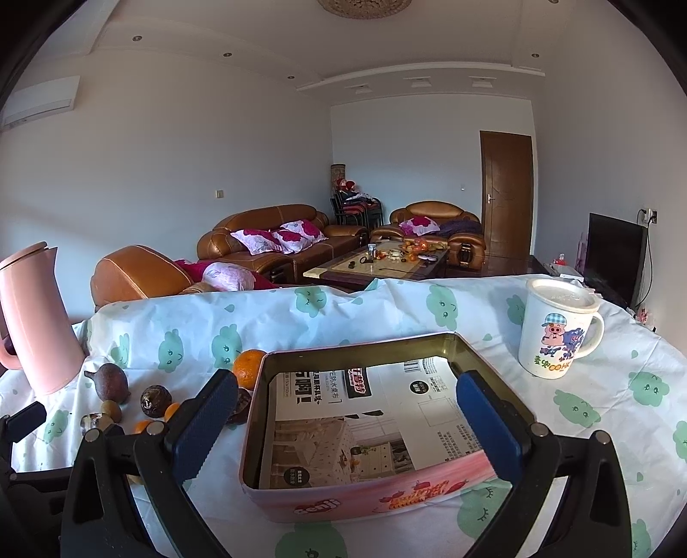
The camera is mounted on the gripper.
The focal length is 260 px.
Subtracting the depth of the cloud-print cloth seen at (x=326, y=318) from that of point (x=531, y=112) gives 2.37 meters.
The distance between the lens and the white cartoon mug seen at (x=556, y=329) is 0.21 meters.
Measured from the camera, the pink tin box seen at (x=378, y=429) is 0.20 meters away.
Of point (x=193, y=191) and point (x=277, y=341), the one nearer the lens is point (x=277, y=341).
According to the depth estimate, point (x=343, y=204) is 4.05 meters from the camera.
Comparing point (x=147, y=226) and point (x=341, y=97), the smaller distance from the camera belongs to point (x=147, y=226).
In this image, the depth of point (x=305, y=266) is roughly 2.46 meters.
